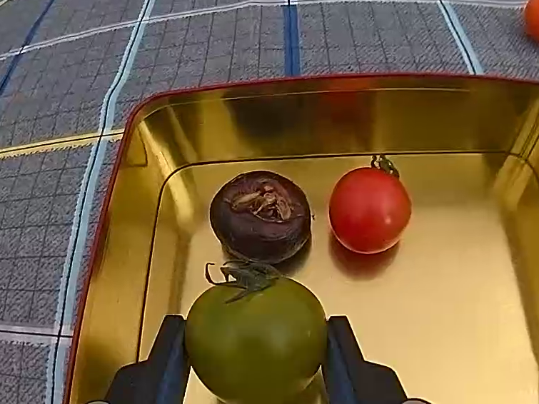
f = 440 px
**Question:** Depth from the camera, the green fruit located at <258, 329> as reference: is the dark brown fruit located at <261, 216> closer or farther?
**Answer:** Farther

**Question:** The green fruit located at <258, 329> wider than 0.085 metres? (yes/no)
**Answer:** No

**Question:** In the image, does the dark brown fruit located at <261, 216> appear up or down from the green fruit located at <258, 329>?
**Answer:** Up

